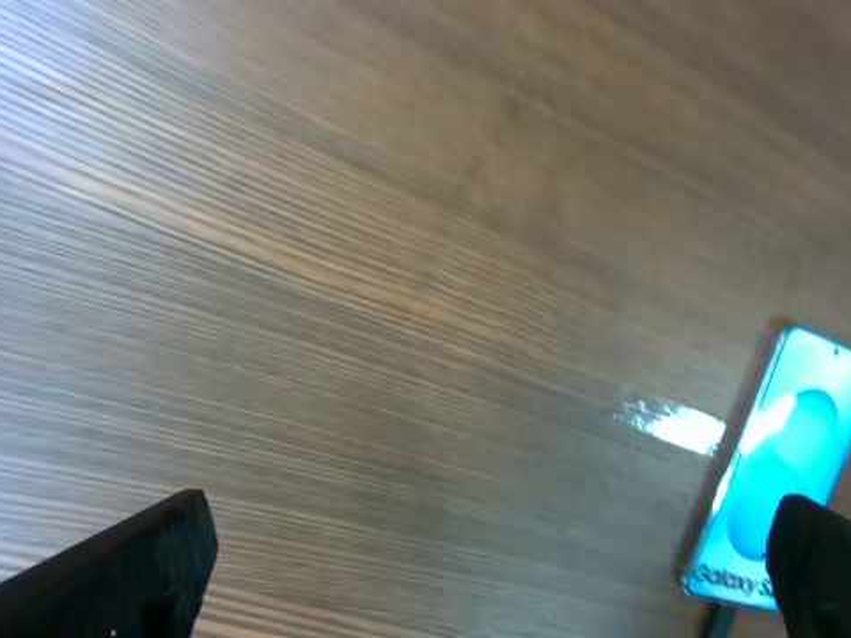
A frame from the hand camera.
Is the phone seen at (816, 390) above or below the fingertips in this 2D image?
In the 2D image, the phone seen at (816, 390) is above the fingertips.

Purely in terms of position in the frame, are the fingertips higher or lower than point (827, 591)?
In the frame, the fingertips appear higher than point (827, 591).

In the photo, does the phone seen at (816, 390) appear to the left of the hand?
No.

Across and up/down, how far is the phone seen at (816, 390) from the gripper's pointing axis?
Go 159 mm right and 86 mm down.

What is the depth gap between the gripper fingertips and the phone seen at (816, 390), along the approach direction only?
172 mm more.

